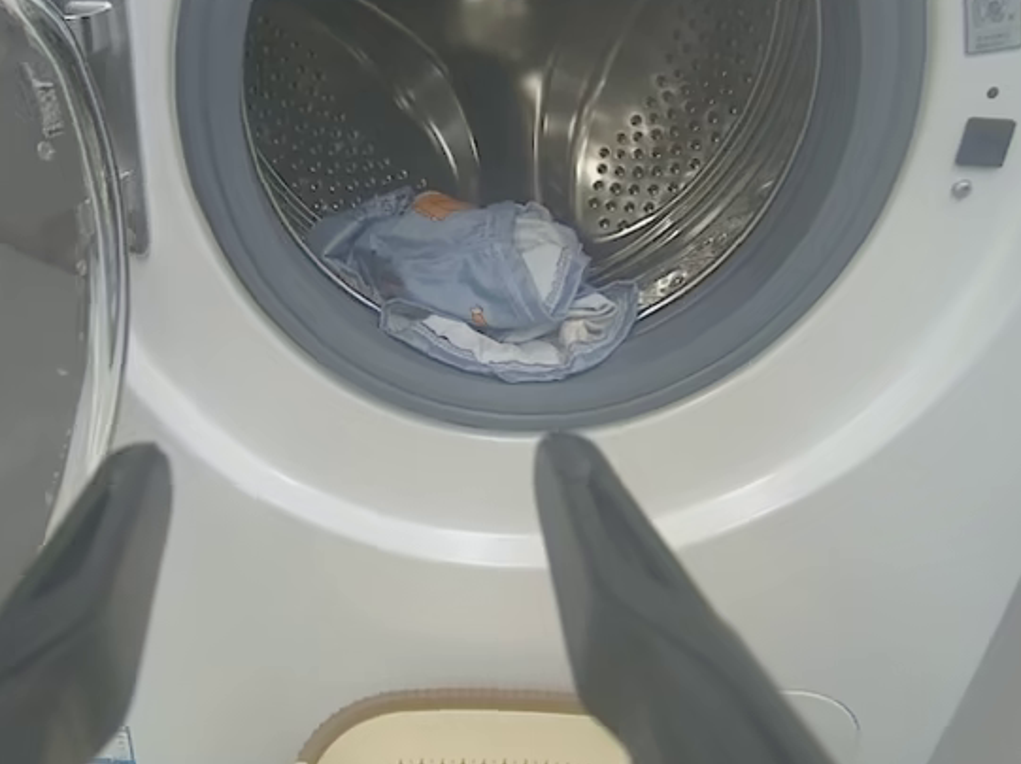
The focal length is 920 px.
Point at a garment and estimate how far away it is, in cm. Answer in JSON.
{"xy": [465, 268], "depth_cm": 55.4}
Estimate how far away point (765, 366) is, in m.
0.486
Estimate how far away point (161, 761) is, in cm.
62.2
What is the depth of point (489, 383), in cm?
50.4
